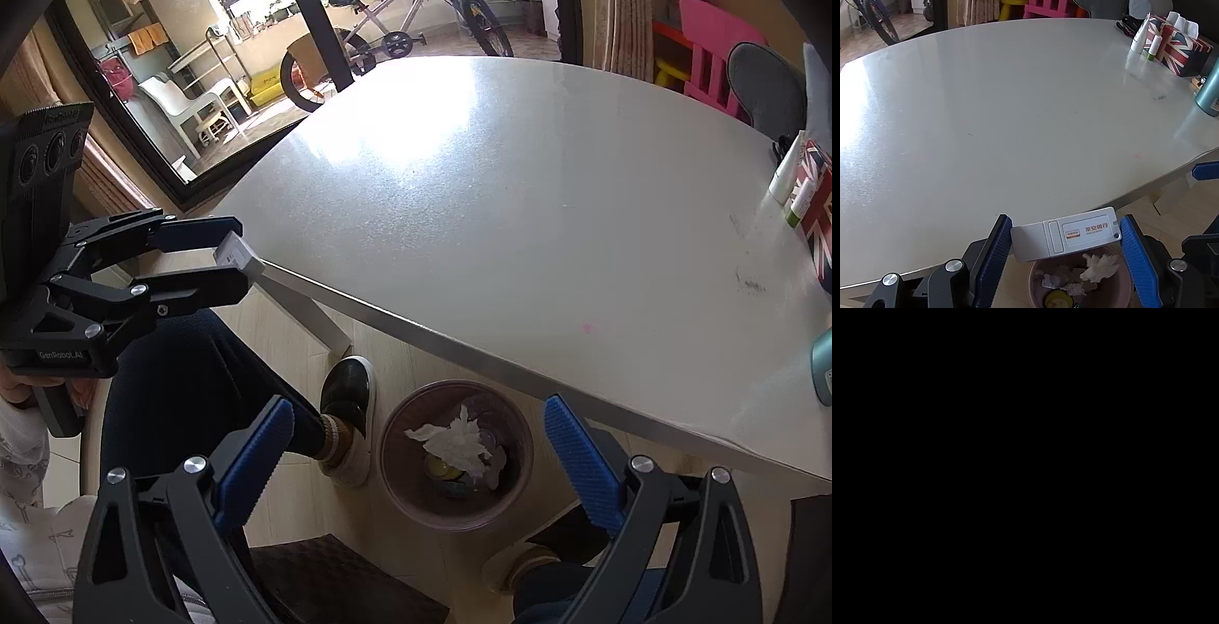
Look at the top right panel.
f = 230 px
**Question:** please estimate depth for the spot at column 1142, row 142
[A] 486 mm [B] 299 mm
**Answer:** B

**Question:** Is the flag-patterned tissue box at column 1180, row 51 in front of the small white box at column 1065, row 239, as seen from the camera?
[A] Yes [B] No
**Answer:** B

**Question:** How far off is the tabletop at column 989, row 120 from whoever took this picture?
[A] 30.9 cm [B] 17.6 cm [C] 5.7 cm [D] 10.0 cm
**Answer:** A

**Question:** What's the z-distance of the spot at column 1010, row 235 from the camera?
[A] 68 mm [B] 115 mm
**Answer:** B

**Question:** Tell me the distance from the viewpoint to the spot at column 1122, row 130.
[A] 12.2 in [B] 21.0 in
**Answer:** A

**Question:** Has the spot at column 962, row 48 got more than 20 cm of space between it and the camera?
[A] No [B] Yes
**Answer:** B

